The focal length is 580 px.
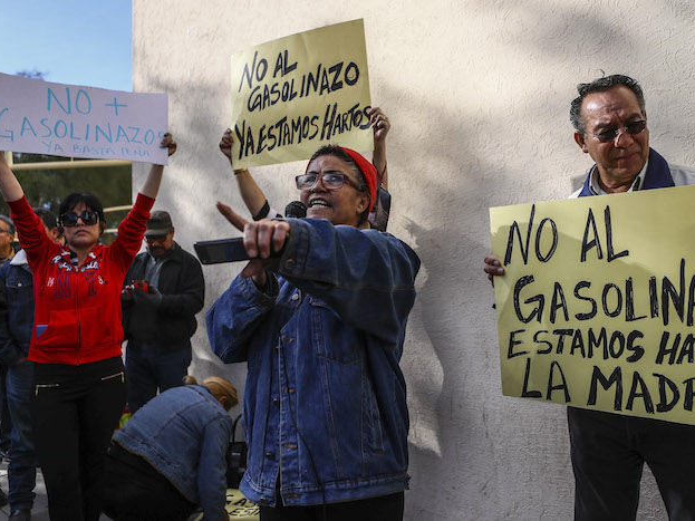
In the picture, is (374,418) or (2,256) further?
(2,256)

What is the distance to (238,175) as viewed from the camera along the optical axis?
2997mm

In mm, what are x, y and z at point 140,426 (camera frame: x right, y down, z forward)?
(-965, 774, 2719)

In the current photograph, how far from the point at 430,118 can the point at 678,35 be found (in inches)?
45.2

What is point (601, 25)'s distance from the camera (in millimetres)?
2399

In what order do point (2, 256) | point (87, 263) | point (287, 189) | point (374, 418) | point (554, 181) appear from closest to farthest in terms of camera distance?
point (374, 418), point (554, 181), point (87, 263), point (287, 189), point (2, 256)

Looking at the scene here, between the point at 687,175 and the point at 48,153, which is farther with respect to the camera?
the point at 48,153

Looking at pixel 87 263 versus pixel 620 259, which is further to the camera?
pixel 87 263

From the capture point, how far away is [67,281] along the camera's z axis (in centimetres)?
288

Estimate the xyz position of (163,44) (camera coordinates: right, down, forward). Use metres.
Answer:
(-1.47, -1.73, 4.66)

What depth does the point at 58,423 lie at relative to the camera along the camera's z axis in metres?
2.76

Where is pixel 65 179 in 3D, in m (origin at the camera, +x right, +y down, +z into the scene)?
(-8.71, -2.51, 18.07)

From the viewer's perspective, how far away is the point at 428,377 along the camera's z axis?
2.93m

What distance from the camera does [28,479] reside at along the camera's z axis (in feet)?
11.8

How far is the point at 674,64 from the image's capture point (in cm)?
221

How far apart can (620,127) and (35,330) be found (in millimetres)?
2718

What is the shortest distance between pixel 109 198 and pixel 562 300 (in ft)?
38.7

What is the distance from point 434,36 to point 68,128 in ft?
6.23

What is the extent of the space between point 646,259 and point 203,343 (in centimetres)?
347

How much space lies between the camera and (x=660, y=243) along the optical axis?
1.62 m

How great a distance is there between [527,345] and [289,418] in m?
0.81

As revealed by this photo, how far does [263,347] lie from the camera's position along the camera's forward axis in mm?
1712

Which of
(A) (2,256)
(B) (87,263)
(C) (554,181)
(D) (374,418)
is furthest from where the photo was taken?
(A) (2,256)
